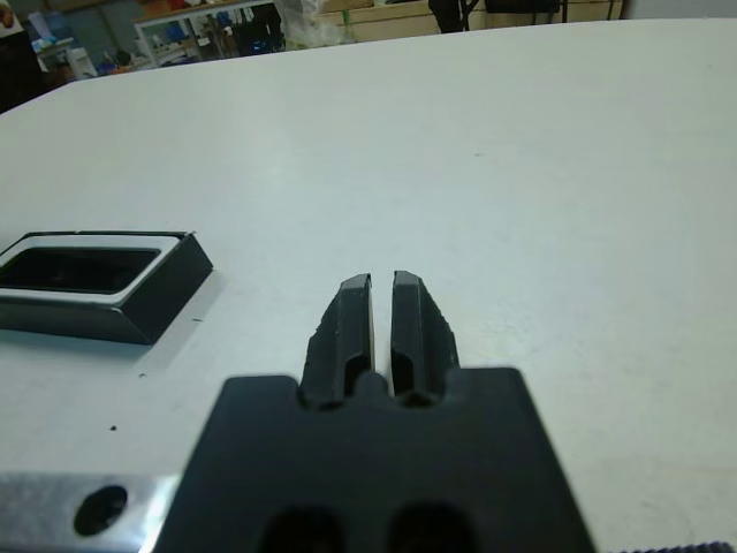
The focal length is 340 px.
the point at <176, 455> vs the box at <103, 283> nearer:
The point at <176, 455>.
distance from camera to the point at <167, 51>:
350.1 cm.
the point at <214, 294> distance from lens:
15.5 cm.
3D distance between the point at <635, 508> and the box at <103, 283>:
19.4 cm.
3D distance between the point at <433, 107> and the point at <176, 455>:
30.0 cm.
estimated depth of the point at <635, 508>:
7.9 cm.
